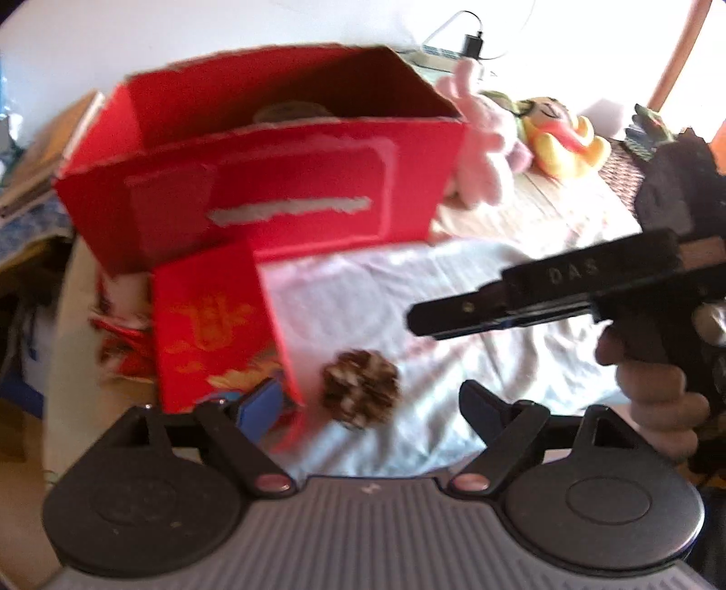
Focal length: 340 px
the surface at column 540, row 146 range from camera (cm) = 39
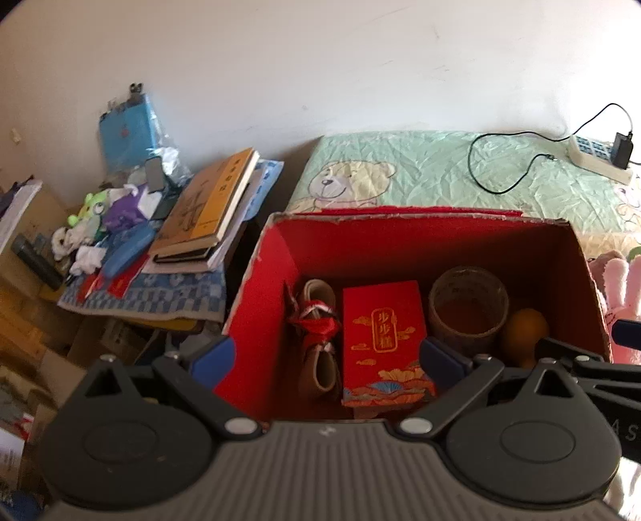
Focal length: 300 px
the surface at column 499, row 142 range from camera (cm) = 52
